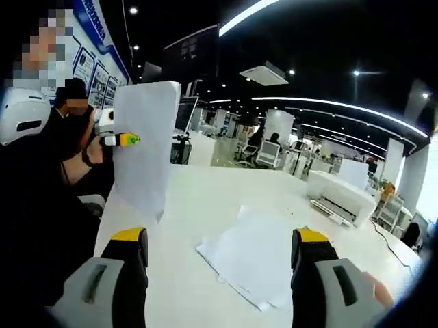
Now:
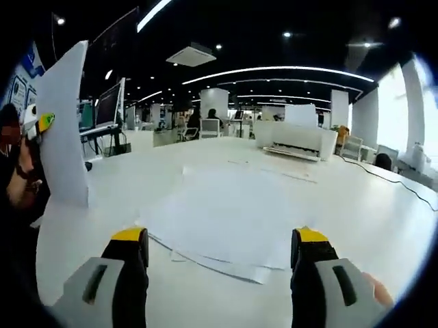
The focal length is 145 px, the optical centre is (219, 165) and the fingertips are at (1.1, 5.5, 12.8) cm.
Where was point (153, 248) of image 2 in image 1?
[207, 270]
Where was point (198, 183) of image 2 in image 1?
[251, 225]
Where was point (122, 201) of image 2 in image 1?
[188, 223]
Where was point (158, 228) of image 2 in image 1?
[214, 256]
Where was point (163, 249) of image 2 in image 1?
[213, 273]
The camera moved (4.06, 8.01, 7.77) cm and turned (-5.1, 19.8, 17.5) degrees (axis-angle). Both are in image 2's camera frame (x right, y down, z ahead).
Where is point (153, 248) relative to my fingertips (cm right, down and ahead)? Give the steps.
Same point in image 1: (207, 270)
Lens distortion: too large to triangulate
Estimated depth ≈ 13.7 cm
Right of the camera ≈ -7.7 cm
Down from the camera ≈ 9.7 cm
From the fingertips = (right, down, depth) - fingertips = (-7.7, 9.7, 13.7) - (1.1, 5.5, 12.8) = (-8.8, 4.2, 0.9) cm
Between the fingers? no
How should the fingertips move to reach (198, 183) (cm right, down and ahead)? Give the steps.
Same point in image 1: (251, 225)
Lens distortion: too large to triangulate
Estimated depth ≈ 31.8 cm
Right of the camera = (x - centre x) × depth / focal length = (198 - 219) × 31.8 / 145 = -4.6 cm
Down from the camera = (y - centre y) × depth / focal length = (183 - 165) × 31.8 / 145 = 3.9 cm
From the fingertips = (right, down, depth) - fingertips = (-4.6, 3.9, 31.8) - (1.1, 5.5, 12.8) = (-5.7, -1.6, 19.0) cm
Between the fingers? no
